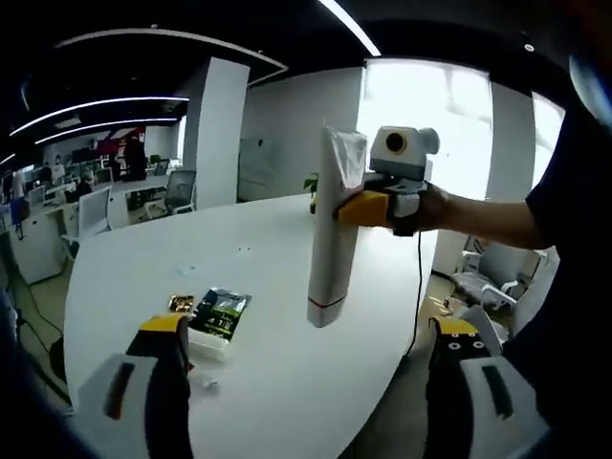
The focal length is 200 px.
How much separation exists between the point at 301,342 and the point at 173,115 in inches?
267.52

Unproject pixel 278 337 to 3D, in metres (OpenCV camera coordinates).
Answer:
(-0.064, 0.220, 0.369)

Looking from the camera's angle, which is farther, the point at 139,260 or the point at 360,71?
the point at 360,71

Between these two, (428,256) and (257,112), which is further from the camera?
(257,112)

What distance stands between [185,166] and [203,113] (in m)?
0.902

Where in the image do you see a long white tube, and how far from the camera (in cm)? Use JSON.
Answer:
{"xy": [329, 240], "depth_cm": 15.6}

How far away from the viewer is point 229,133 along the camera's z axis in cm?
261.3

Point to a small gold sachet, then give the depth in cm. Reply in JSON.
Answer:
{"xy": [179, 302], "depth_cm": 39.4}

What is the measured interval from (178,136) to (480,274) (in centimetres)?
722.0

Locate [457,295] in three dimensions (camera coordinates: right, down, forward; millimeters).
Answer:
(1506, 668, 1574)

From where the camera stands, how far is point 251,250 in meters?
0.710

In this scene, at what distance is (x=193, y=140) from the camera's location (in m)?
2.332

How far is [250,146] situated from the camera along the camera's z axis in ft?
11.190

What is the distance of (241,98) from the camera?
2521 mm

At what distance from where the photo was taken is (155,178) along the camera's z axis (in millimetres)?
2266

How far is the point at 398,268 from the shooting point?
700mm

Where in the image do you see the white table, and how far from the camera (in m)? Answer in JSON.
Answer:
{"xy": [143, 277], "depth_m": 0.437}

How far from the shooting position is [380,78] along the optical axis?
6.627 ft

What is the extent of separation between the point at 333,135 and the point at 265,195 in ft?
11.653

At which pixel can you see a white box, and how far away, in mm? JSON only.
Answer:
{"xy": [209, 343], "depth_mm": 282}

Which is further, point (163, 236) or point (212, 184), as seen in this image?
point (212, 184)
